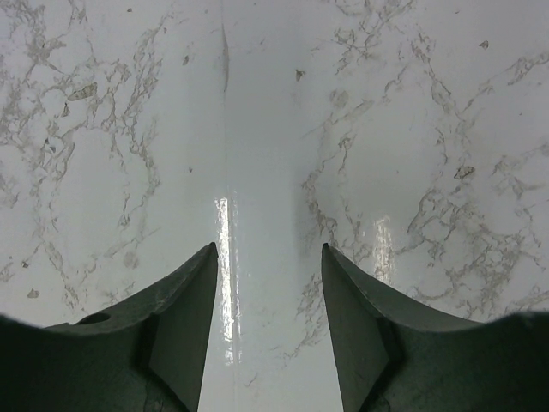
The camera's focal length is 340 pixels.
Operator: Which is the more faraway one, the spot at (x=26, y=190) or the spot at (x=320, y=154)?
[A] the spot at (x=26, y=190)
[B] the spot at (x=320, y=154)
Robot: A
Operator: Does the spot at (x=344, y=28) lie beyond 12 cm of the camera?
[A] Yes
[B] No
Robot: A
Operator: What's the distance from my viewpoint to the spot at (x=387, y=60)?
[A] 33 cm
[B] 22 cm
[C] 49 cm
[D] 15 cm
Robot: B
